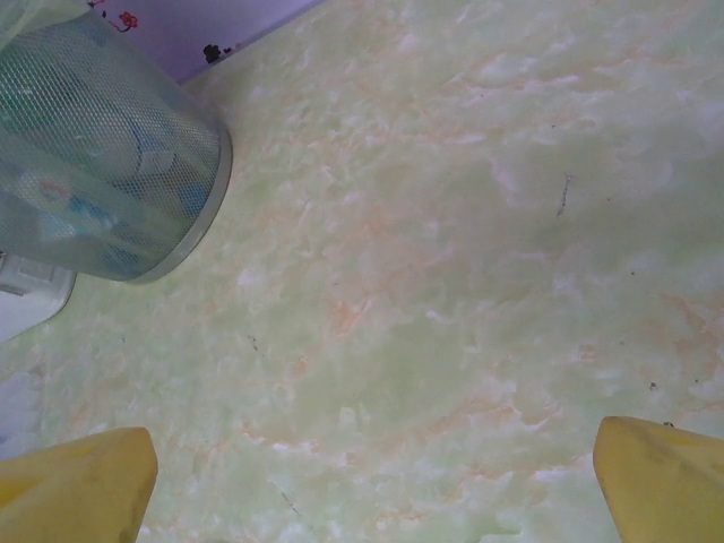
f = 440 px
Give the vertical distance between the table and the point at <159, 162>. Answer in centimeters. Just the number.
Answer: 7.5
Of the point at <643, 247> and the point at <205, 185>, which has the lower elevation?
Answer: point at <643, 247>
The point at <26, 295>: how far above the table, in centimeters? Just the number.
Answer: 4.4
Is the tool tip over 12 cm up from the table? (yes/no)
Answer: yes
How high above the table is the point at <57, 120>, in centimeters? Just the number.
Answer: 15.6
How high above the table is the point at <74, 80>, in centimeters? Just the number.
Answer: 15.6
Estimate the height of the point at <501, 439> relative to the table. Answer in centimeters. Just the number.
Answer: 0.0
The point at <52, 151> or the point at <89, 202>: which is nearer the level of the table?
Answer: point at <89, 202>
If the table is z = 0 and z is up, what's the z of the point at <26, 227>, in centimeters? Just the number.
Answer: 12.9
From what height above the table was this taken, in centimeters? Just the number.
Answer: 25.7
